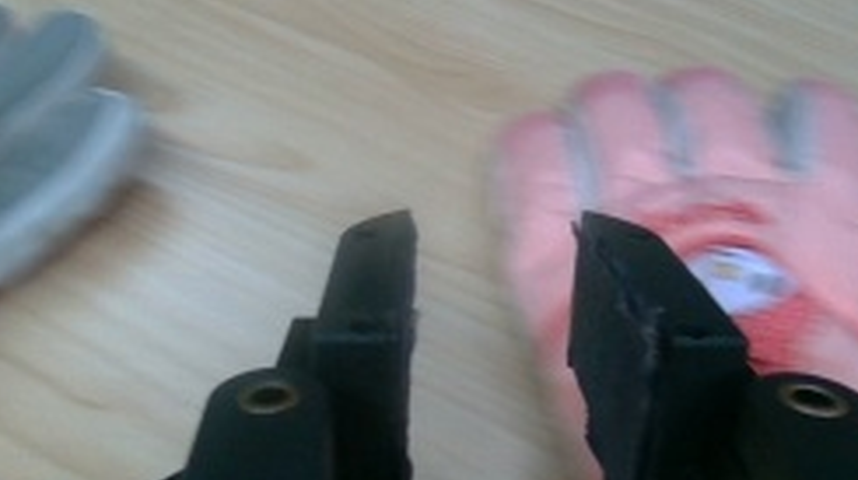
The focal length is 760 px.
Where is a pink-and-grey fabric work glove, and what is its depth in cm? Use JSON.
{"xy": [747, 180], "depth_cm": 19.5}
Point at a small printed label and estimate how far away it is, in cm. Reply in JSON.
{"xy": [747, 285], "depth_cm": 17.3}
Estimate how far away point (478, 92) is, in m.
0.267
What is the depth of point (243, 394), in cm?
7.1
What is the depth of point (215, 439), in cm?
6.5
